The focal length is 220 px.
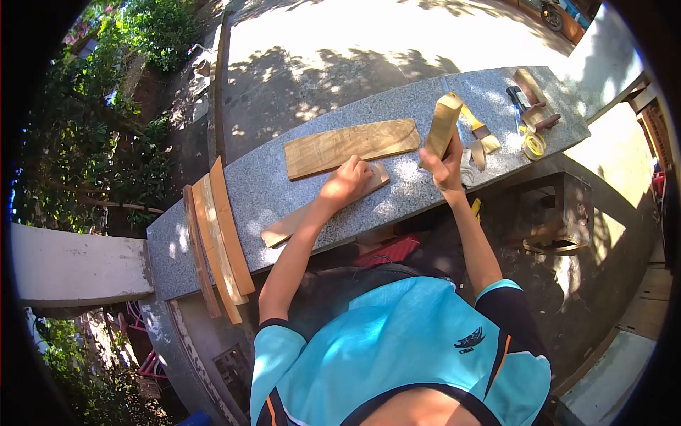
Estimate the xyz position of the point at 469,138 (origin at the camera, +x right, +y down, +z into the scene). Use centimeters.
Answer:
(29.5, -19.1, 42.7)

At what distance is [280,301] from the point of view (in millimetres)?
328

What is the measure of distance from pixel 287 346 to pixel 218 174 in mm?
487

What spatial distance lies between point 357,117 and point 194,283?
0.67 metres

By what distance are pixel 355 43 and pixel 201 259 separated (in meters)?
2.13

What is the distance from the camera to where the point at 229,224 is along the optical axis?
500 millimetres

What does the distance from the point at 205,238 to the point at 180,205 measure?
0.651 feet

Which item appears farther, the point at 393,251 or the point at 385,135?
the point at 393,251

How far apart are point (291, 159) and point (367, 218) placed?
0.23 metres

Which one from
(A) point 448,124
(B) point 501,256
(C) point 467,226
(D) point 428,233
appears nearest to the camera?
(A) point 448,124

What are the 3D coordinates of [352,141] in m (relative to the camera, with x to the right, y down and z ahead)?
(0.017, -0.174, 0.464)

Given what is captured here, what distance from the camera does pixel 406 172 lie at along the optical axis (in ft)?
1.47

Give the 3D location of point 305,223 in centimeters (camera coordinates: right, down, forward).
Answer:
(-7.2, 0.7, 39.4)

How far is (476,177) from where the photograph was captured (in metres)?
0.41

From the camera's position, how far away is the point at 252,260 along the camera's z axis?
1.632 feet

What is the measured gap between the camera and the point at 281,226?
0.47 m

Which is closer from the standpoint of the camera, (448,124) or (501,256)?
(448,124)

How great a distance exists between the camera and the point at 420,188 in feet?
1.44

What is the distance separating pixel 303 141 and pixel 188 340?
2.800 ft

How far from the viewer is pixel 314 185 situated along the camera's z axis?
48.5cm

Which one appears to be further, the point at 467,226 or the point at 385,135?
the point at 385,135

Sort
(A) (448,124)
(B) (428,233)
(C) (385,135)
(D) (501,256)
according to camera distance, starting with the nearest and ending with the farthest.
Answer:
(A) (448,124) → (C) (385,135) → (B) (428,233) → (D) (501,256)

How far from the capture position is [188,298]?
0.78m
